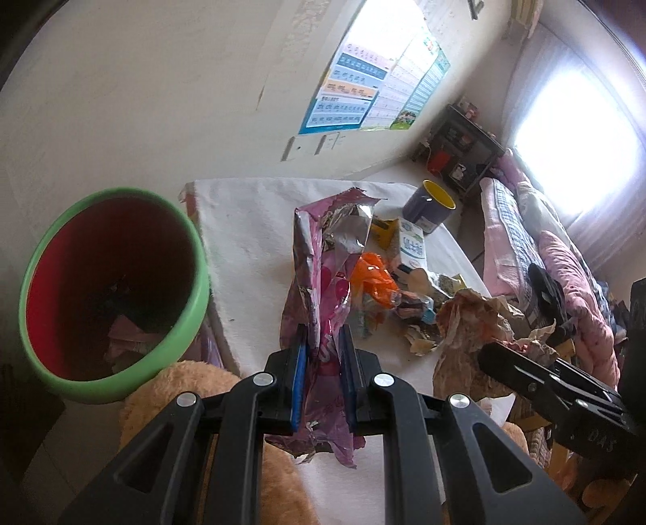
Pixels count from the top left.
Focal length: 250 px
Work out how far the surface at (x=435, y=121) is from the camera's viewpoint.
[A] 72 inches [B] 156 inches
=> [A]
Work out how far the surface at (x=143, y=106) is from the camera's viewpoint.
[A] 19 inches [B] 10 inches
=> [B]
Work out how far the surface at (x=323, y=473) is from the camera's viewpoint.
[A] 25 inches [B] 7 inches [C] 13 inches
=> [B]
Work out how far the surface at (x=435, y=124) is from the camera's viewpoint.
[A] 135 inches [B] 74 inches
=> [B]
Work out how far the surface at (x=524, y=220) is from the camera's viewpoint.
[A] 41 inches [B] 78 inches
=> [A]
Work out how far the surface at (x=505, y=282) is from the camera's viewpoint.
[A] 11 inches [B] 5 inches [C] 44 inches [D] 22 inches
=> [D]
